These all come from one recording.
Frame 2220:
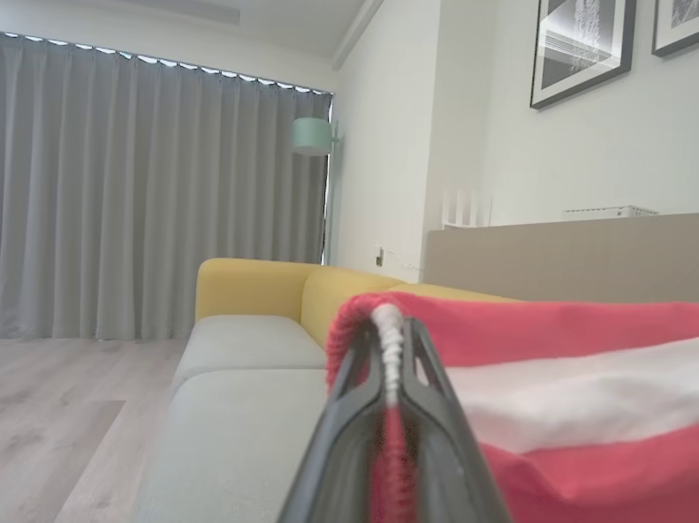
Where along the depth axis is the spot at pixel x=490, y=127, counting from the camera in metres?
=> Roughly 1.91 meters
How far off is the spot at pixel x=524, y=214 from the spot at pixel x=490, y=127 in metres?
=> Roughly 0.50 meters
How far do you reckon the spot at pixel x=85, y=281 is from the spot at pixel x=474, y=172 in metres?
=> Roughly 2.85 meters
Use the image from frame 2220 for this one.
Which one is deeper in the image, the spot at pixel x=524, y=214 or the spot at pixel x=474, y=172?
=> The spot at pixel x=474, y=172
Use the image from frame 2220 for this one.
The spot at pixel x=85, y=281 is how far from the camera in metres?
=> Roughly 3.25 meters
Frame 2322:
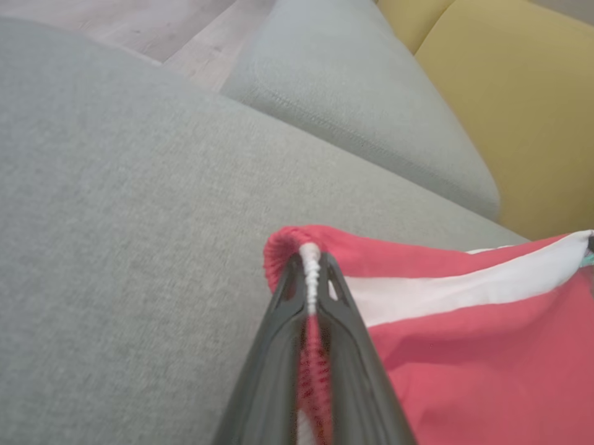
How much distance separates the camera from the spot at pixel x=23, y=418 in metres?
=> Roughly 0.09 meters
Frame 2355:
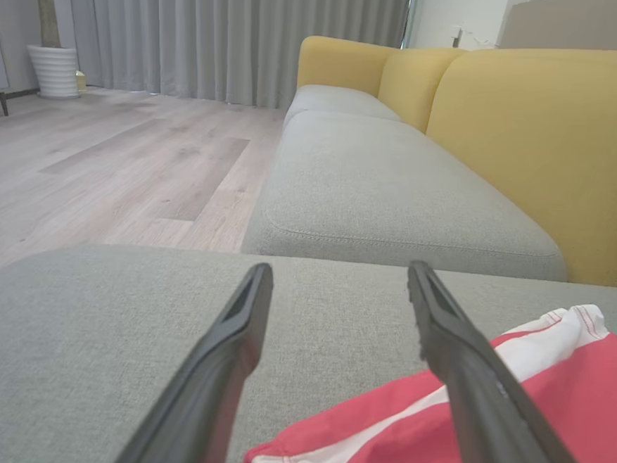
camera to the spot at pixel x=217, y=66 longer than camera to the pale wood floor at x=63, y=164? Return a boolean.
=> True
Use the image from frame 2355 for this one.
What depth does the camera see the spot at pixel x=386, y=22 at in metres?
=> Roughly 3.21 meters
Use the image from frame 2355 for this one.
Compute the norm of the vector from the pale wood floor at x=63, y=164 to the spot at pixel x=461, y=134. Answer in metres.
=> Roughly 1.66 meters
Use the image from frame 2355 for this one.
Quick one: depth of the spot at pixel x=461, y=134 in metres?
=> Roughly 1.12 meters
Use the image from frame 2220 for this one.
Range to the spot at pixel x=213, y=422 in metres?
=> Roughly 0.96 meters
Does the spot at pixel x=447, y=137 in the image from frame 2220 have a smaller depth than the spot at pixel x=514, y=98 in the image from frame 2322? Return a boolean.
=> False
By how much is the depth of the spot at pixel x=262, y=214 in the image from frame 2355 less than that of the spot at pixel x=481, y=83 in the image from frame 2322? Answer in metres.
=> 0.25 meters
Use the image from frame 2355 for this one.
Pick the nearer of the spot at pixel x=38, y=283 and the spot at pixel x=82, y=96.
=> The spot at pixel x=38, y=283
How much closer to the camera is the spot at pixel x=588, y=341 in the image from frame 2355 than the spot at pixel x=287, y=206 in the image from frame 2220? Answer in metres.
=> 3.42 meters
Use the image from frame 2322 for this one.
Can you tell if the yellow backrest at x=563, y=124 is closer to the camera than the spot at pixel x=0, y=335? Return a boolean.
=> False
